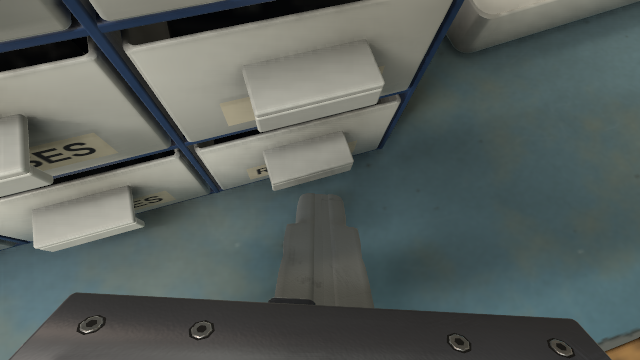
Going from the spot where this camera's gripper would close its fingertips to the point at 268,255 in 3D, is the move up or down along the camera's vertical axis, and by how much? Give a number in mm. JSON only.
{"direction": "down", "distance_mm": 25}

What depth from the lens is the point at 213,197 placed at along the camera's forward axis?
195 millimetres

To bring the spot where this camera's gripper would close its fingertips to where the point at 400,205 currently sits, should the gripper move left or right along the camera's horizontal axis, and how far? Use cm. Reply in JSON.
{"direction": "right", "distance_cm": 4.7}

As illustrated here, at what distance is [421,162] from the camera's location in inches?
8.24

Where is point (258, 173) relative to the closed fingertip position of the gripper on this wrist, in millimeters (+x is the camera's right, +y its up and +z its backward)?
(-33, 19, -21)

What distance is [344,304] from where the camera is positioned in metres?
0.093

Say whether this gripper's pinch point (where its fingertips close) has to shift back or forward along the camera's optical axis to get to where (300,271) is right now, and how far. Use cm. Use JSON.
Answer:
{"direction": "back", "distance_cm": 5.9}

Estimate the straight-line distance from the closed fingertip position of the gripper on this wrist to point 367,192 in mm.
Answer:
48

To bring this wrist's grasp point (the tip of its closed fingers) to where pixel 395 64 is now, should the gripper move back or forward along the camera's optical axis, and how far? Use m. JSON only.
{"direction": "back", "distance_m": 0.037}

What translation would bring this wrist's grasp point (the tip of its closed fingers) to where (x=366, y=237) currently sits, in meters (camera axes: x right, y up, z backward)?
(0.026, -0.017, -0.029)

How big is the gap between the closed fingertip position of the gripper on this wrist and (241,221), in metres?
0.052

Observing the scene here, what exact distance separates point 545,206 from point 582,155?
4.6 cm

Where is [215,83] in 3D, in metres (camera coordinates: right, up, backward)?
(-0.032, 0.030, -0.105)

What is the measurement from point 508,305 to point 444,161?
0.087 meters

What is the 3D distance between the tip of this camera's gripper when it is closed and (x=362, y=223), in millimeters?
41

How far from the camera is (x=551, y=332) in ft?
0.238

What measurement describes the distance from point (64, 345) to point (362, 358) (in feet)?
0.175

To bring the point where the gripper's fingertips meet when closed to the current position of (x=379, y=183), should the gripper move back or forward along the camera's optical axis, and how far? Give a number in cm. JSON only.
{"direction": "forward", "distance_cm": 4.0}

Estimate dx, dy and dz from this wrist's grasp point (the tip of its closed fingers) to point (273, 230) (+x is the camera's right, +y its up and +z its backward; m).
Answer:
(-0.026, -0.013, -0.028)

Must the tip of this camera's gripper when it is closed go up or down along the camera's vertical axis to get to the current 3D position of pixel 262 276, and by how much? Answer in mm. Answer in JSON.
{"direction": "down", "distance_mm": 36}
